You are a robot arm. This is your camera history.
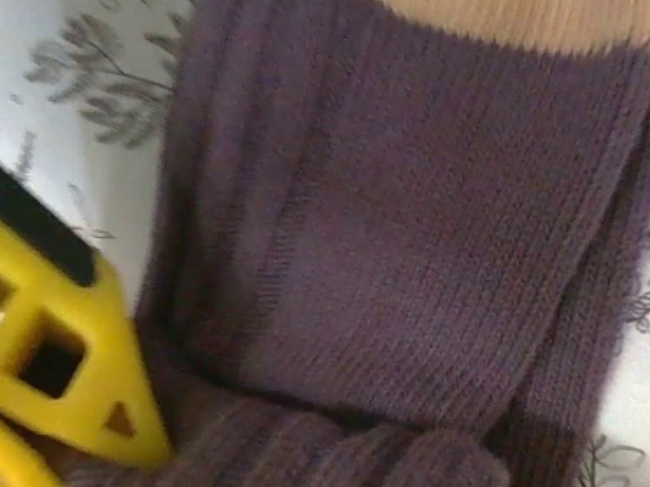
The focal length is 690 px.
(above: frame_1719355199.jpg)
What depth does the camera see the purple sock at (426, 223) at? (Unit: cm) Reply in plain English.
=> The purple sock at (426, 223) is at a depth of 10.6 cm.
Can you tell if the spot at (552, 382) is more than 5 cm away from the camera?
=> yes
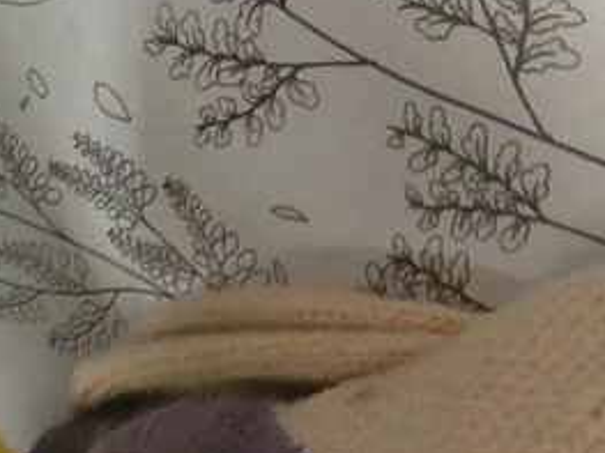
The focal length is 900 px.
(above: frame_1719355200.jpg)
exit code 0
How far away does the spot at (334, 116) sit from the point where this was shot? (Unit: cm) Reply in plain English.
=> Seen from the camera, the spot at (334, 116) lies at a depth of 10.3 cm.
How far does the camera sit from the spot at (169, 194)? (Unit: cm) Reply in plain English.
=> Along the camera's viewing axis, the spot at (169, 194) is 11.7 cm out.
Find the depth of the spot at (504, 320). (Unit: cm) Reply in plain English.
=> Measured from the camera, the spot at (504, 320) is 8.0 cm away.
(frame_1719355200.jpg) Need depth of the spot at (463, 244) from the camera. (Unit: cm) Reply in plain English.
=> In camera coordinates, the spot at (463, 244) has a depth of 10.0 cm.
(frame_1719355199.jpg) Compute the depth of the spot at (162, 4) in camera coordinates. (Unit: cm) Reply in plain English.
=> The estimated depth of the spot at (162, 4) from the camera is 14.2 cm.
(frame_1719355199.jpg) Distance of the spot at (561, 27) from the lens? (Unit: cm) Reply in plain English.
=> The spot at (561, 27) lies at roughly 9.8 cm from the camera.
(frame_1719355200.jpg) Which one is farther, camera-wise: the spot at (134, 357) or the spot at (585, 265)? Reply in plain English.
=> Between the spot at (585, 265) and the spot at (134, 357), the one that lies farther from the camera is the spot at (134, 357).
